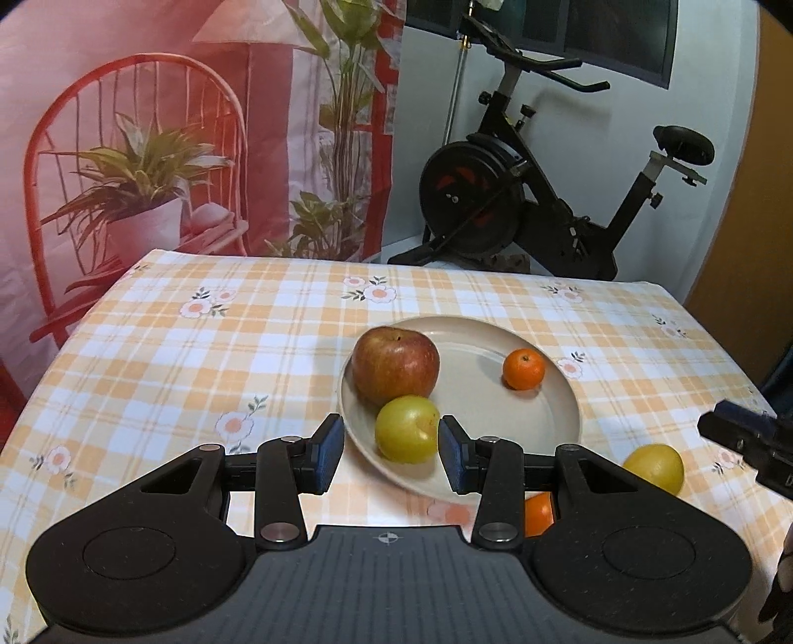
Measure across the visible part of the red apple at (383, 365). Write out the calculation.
True span ≈ 6.6 cm
Opposite edges: (351, 372), (439, 355)
Apparent span = sqrt((439 - 351)^2 + (372 - 355)^2) = 90 px
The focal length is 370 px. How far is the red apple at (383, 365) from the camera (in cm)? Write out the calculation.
Depth = focal length * true span / apparent span = 370 * 6.6 / 90 = 27.1 cm
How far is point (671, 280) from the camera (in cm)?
112.6
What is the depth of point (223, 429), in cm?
26.3
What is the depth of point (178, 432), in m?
0.254
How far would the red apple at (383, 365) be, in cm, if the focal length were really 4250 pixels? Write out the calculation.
Depth = focal length * true span / apparent span = 4250 * 6.6 / 90 = 311.7 cm
